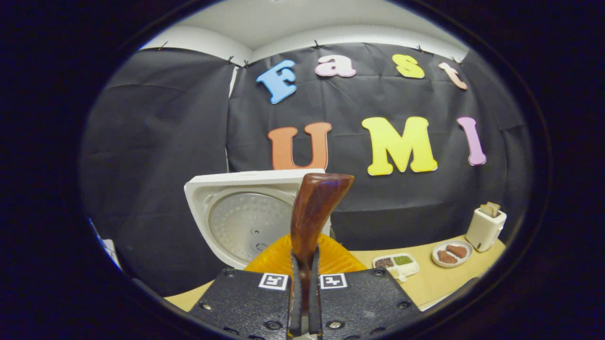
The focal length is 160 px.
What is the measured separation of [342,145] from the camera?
655mm

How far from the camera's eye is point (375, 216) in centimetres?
60.2

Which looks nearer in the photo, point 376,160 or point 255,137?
point 376,160

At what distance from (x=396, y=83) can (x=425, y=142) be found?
0.41 meters

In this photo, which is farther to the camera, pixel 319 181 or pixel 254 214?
pixel 254 214

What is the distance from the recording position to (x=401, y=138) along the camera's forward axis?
0.59 m

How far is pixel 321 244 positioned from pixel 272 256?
4.2cm

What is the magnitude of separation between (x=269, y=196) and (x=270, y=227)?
5.6 cm

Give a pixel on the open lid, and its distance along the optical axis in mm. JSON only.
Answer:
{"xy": [241, 217], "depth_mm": 197}

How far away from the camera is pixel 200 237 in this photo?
2.127ft

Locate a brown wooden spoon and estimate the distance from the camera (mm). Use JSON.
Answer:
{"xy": [314, 208], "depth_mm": 85}

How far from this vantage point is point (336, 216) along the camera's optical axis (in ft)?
2.07

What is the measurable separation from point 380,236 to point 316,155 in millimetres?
536

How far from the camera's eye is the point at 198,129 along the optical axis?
2.181ft

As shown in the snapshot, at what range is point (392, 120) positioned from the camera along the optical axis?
0.60m

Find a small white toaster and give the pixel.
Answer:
(484, 227)

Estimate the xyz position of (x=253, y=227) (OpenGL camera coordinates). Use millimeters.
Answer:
(-74, -92, -200)

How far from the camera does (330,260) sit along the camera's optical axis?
0.284 ft

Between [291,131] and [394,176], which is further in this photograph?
[291,131]

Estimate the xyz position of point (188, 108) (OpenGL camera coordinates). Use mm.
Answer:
(-739, 470, -668)
